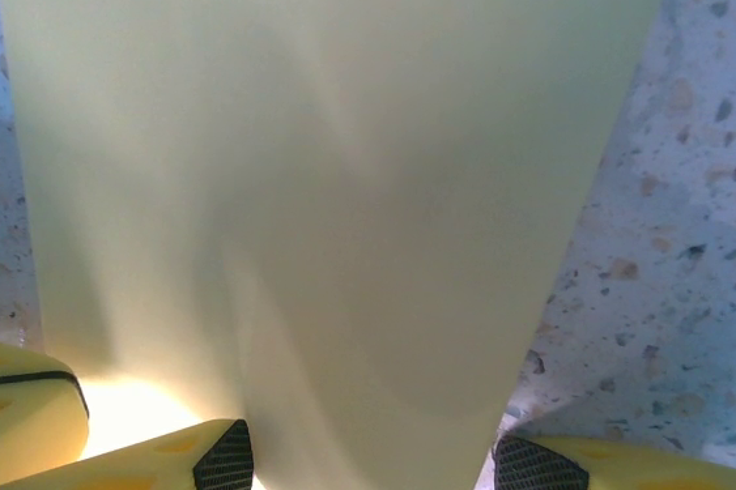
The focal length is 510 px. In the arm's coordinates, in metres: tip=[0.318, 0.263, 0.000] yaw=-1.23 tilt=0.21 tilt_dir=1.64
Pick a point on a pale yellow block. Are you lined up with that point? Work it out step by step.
Pale yellow block: pixel (311, 154)
Where the gripper would land: (389, 444)
Offset right in the picture ~ -0.010 m
Offset up in the picture ~ 0.053 m
Picture right, in the arm's axes = (cos(yaw), sin(yaw)) = (cos(-1.23), sin(-1.23)) = (0.334, -0.942)
Picture up, in the arm's axes = (-sin(yaw), cos(yaw)) = (0.942, 0.334)
Move = offset right * picture right + offset up * picture up = -0.010 * (0.334, -0.942) + 0.053 * (0.942, 0.334) = (0.047, 0.027) m
New position = tip + move = (0.318, 0.263) + (0.047, 0.027) = (0.365, 0.290) m
Length of the move = sqrt(0.047**2 + 0.027**2) = 0.054 m
Lined up (within 0.02 m)? 0.054 >= 0.02, so no
